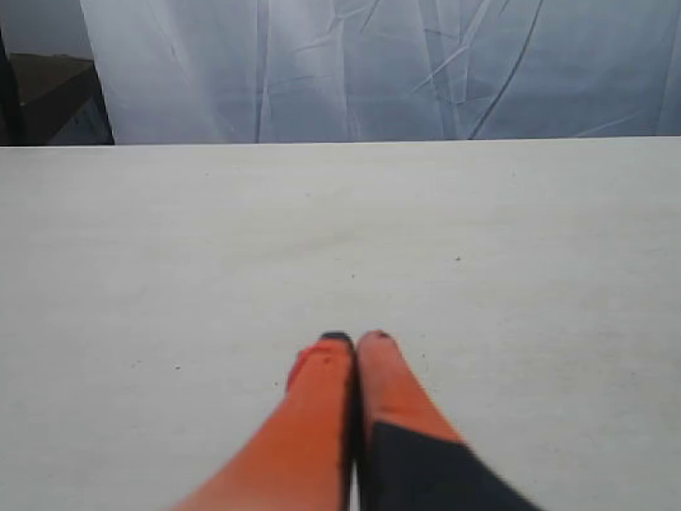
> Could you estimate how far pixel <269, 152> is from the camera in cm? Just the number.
67.5
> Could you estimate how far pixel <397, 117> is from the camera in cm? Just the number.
82.1
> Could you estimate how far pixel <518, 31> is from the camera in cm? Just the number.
75.2
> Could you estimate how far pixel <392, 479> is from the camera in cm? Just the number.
7.3
